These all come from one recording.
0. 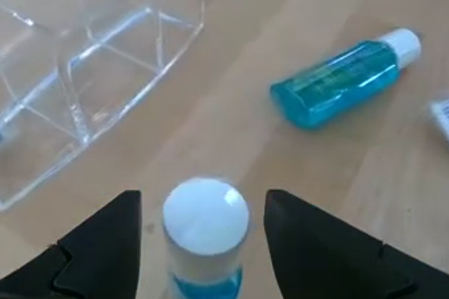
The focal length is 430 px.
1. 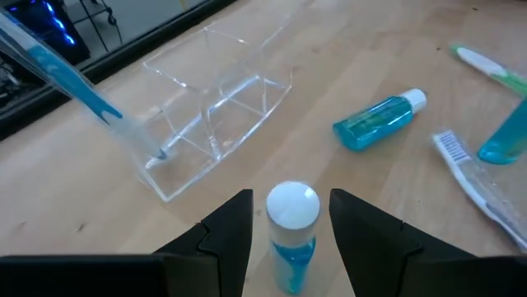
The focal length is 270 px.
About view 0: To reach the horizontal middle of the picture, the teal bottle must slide left.
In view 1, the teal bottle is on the right.
